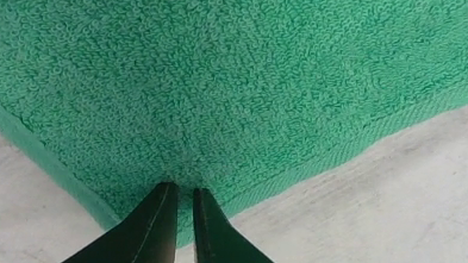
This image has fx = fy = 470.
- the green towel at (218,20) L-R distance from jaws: 10 mm to the right
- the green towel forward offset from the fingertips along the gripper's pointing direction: 13 mm
